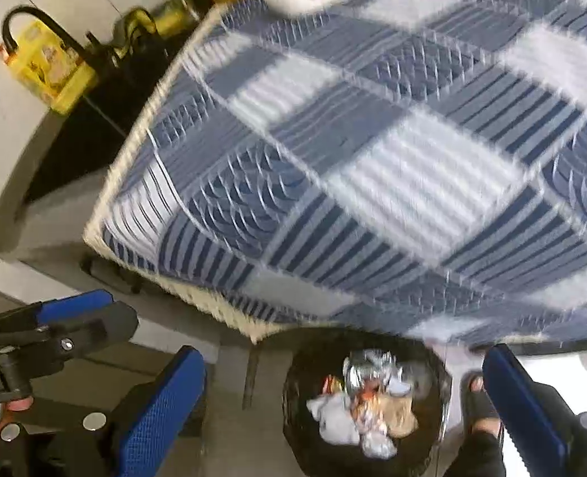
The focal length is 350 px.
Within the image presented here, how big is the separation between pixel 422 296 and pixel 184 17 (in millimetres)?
583

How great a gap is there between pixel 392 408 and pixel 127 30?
2.668 feet

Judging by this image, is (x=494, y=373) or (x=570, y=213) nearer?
(x=494, y=373)

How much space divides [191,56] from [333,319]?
346 millimetres

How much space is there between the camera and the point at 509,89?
163 millimetres

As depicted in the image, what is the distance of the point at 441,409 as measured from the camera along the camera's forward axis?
0.375m

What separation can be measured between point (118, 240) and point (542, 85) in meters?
0.332

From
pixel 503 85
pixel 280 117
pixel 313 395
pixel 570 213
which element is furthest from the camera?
pixel 313 395

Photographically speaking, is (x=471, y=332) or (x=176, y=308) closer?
(x=471, y=332)

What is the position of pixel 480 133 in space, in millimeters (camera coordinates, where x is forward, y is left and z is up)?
(157, -97, 57)

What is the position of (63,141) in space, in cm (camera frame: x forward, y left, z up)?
(60.7, 50.2, 21.1)

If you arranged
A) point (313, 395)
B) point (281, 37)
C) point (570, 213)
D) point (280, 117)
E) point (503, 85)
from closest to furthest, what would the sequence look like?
point (570, 213) < point (503, 85) < point (280, 117) < point (281, 37) < point (313, 395)

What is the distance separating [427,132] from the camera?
17.2 cm

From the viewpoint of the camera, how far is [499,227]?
0.475 feet

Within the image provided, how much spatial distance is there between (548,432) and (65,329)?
0.179m

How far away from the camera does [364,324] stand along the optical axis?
296 millimetres

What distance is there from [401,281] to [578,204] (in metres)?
0.113

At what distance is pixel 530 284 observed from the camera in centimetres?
17.1

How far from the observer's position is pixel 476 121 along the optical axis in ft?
0.531

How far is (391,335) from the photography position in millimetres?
488

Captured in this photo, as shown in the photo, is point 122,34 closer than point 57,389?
Yes

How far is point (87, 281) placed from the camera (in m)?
0.738

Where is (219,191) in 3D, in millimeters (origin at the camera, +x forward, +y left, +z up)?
(221, 48, 31)
